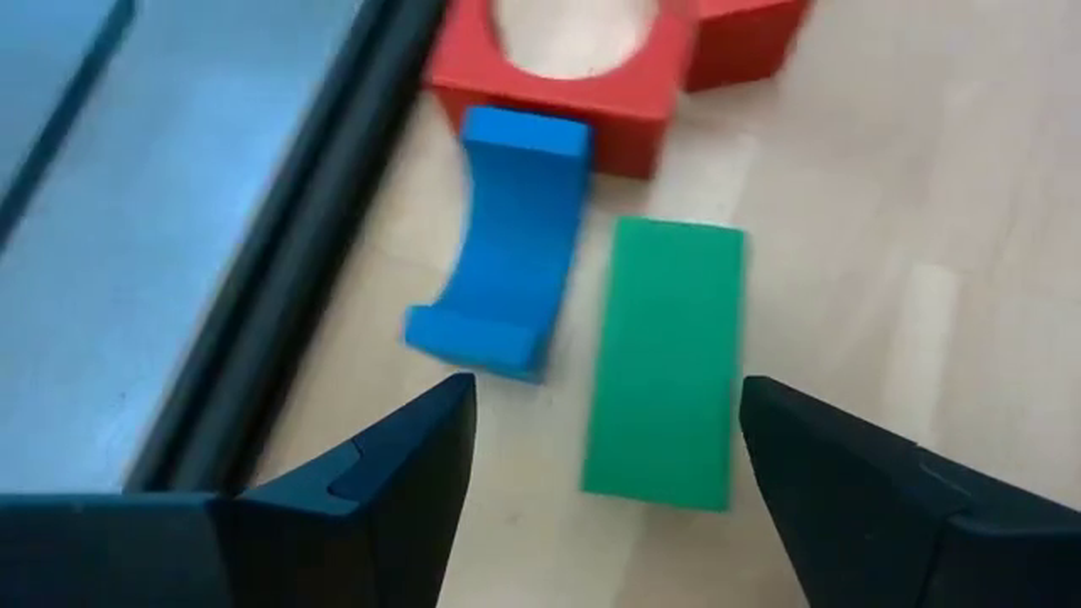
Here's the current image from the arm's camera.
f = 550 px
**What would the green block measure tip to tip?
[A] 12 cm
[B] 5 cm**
B

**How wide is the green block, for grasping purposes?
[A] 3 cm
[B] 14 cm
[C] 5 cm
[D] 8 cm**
A

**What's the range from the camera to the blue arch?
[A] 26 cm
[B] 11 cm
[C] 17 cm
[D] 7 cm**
B

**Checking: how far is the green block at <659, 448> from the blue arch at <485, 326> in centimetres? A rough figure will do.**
4 cm

